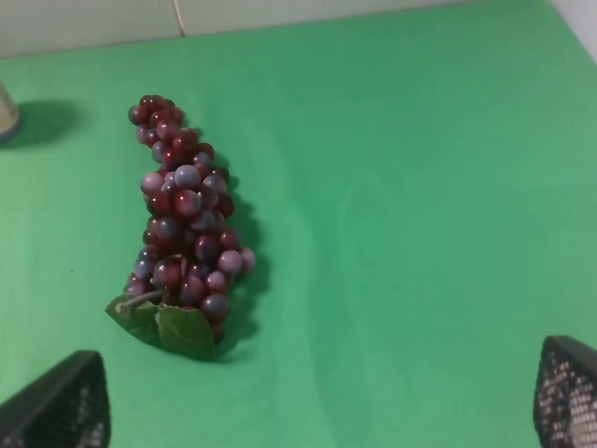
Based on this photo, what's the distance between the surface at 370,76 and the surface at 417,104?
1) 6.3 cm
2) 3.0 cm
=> 1)
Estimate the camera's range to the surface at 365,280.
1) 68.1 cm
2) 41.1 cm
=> 2)
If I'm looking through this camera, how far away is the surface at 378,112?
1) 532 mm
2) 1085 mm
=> 1)
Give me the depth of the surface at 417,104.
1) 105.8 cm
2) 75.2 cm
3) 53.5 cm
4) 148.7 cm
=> 3)
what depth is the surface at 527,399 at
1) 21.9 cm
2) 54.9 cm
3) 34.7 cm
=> 3)
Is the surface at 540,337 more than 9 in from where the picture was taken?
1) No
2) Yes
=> 2)
